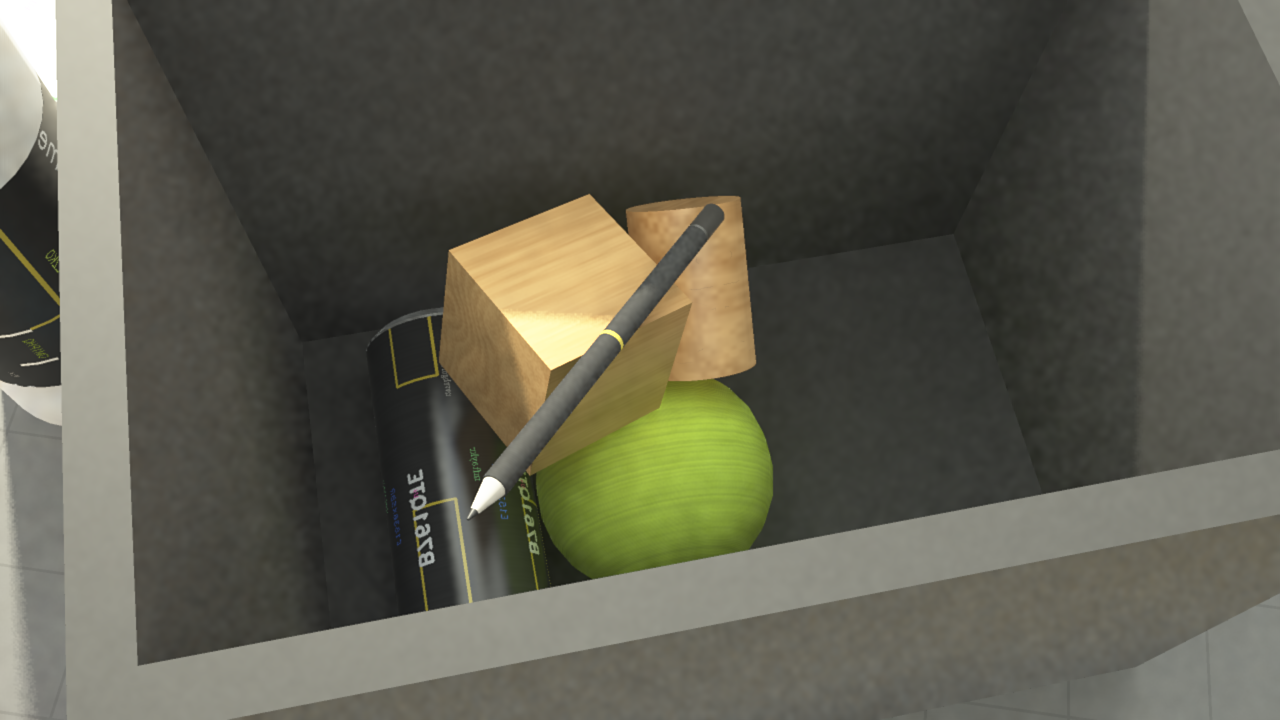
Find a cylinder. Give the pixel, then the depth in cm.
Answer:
(706,283), 40.4 cm

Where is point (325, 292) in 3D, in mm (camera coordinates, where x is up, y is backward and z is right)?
(25, -480, -118)

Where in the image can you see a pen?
[594, 362]

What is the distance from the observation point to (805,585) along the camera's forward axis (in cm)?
25.5

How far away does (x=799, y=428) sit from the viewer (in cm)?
50.2

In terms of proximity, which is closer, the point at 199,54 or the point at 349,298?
the point at 199,54

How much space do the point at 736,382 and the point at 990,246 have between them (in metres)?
0.113

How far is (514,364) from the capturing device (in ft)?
1.210

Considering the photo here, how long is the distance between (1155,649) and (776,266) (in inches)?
8.11

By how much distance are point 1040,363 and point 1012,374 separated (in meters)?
0.029

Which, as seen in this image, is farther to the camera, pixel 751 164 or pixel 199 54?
pixel 751 164

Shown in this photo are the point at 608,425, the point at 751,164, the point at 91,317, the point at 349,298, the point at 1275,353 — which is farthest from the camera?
the point at 349,298

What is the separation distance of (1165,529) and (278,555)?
25.8 cm

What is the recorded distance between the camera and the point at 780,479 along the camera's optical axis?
493 millimetres

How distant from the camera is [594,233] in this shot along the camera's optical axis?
1.276 feet

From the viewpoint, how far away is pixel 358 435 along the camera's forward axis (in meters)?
0.496

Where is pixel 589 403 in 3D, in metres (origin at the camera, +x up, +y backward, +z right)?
(-0.013, -0.382, -0.015)

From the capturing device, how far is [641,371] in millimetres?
389

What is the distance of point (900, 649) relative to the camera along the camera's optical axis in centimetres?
32.5
